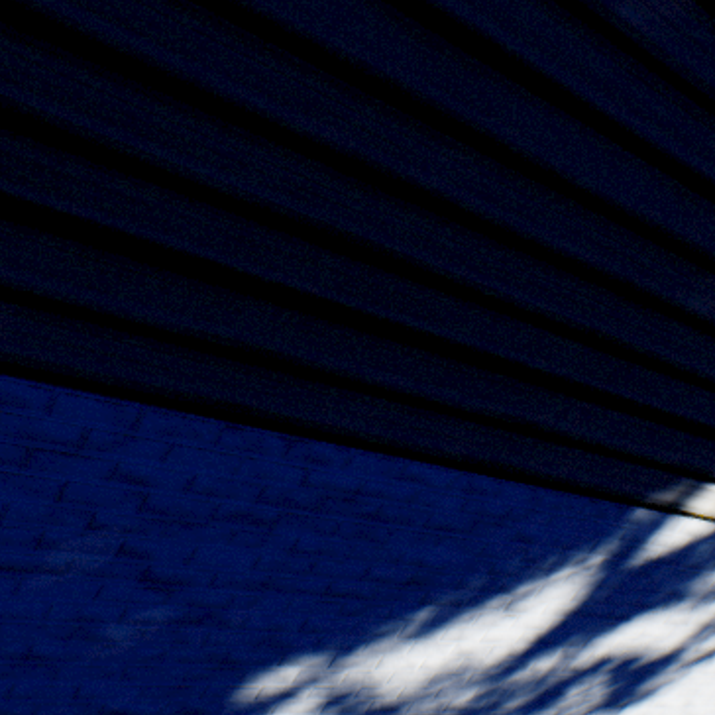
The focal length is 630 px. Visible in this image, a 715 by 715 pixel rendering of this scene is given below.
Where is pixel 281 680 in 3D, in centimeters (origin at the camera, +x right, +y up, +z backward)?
(-23, -101, -226)

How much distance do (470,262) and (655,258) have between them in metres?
0.55

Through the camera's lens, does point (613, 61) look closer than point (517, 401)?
Yes

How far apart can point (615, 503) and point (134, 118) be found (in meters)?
1.94

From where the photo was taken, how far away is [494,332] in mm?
1625

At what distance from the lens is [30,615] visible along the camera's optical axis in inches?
69.9

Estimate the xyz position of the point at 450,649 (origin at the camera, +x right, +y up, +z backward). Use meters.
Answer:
(0.34, -1.01, -2.44)

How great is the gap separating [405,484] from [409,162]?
0.96m

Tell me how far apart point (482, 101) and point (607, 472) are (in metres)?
1.37

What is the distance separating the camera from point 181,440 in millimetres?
1568

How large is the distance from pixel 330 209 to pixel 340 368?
1.39 ft

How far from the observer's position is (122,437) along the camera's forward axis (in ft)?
4.98

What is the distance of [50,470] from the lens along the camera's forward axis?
152 cm

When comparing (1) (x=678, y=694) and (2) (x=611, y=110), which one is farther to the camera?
(1) (x=678, y=694)

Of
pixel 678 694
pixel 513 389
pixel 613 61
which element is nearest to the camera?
pixel 613 61

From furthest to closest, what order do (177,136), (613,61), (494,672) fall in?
(494,672)
(613,61)
(177,136)

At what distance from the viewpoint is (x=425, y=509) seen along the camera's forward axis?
196 centimetres

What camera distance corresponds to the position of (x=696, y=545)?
99.8 inches

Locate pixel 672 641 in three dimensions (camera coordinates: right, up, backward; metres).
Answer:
(1.40, -1.22, -2.94)

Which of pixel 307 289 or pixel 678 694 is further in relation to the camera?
pixel 678 694

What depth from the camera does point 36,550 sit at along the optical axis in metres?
1.65

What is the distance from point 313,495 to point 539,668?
4.99 ft

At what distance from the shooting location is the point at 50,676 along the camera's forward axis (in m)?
1.93
